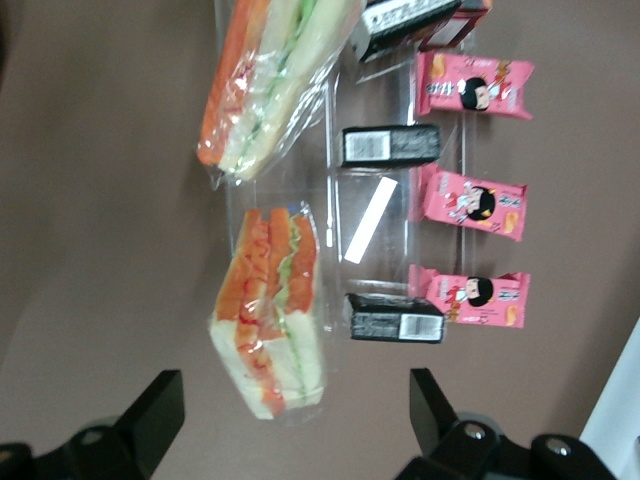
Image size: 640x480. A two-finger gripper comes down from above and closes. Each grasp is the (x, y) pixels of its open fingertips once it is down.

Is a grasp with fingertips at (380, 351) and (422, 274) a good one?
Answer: Yes

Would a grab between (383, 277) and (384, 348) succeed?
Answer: Yes

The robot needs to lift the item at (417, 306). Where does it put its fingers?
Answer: [[390, 343], [392, 282]]

